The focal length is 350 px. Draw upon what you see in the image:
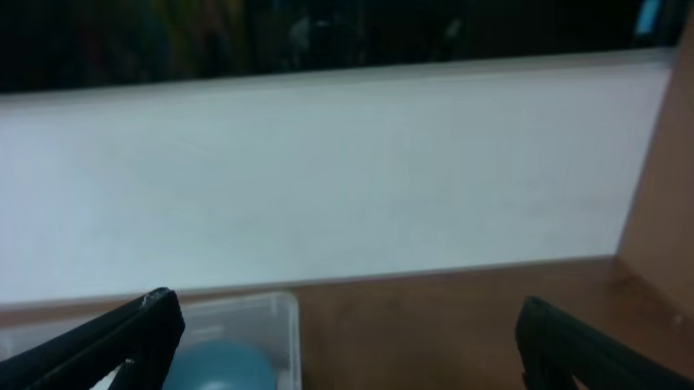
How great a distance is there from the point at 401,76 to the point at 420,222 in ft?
0.828

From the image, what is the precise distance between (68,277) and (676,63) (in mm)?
1077

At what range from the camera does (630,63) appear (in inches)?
20.76

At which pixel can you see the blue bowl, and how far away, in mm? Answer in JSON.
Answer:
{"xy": [217, 367], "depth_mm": 409}

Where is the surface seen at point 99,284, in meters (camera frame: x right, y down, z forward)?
(-0.456, 0.169, 0.649)

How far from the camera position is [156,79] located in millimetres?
508

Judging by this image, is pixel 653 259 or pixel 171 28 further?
pixel 653 259

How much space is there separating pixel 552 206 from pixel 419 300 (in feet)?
0.960

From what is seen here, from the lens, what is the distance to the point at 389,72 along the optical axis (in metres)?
0.519

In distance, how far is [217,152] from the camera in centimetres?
54.7

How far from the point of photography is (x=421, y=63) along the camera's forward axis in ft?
1.696

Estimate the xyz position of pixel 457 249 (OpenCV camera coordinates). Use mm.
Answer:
(210, 104, 653)

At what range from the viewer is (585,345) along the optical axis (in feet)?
0.226

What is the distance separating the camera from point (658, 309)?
1.836ft

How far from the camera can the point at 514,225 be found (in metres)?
0.638

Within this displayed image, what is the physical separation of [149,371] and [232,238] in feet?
1.813

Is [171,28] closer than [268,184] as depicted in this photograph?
Yes

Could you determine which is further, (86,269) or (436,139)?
(86,269)
